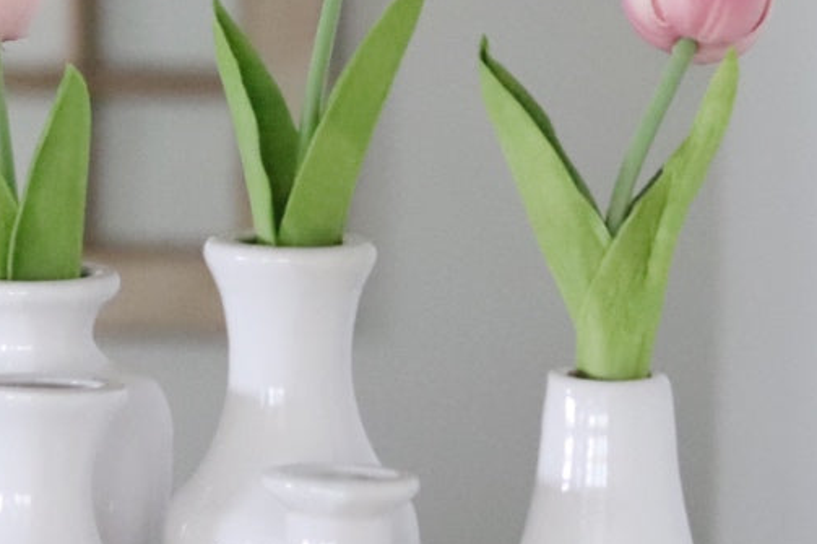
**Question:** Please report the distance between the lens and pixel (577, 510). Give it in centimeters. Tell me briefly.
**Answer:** Looking through the camera, pixel (577, 510) is about 90.7 cm away.

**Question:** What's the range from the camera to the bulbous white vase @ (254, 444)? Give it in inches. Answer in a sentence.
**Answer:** The camera is separated from the bulbous white vase @ (254, 444) by 37.1 in.

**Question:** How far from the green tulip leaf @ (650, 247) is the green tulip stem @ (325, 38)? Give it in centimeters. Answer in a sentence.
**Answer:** The estimated distance from the green tulip leaf @ (650, 247) to the green tulip stem @ (325, 38) is 10.6 cm.

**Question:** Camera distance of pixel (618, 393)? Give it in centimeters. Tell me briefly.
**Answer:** The distance between the lens and pixel (618, 393) is 90.9 cm.

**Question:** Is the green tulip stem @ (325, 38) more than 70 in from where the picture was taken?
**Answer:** Nope

